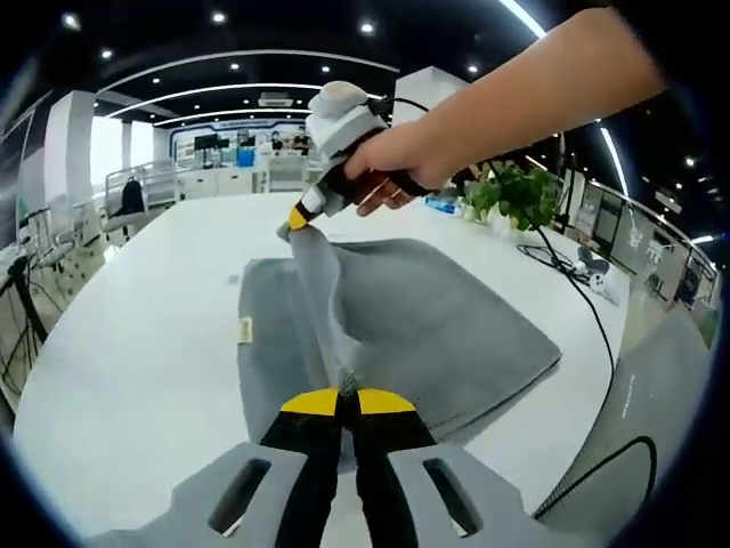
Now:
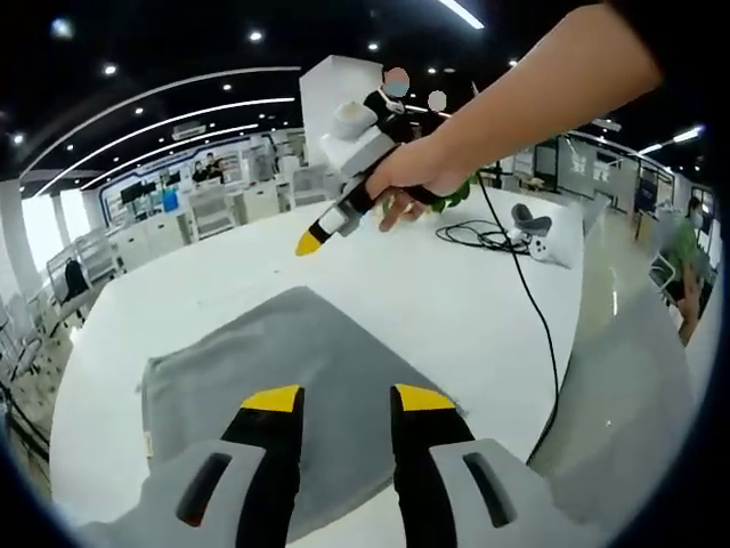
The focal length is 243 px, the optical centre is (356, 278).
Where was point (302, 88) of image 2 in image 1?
[397, 90]
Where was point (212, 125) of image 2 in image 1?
[299, 101]
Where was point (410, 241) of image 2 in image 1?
[494, 245]
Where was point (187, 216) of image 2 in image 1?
[260, 176]
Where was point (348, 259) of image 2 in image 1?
[451, 241]
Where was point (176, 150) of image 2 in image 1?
[257, 115]
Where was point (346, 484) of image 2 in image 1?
[491, 393]
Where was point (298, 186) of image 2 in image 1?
hidden
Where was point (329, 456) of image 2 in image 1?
[473, 367]
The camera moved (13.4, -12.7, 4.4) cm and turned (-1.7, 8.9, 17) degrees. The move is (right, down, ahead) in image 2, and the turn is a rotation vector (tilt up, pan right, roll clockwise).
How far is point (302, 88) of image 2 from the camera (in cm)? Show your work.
Same point in image 1: (397, 90)
Lens distortion: too large to triangulate
Depth ~ 321.6 cm
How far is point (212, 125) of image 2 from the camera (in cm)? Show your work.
Same point in image 1: (299, 101)
Lens distortion: too large to triangulate
Depth ~ 437.9 cm
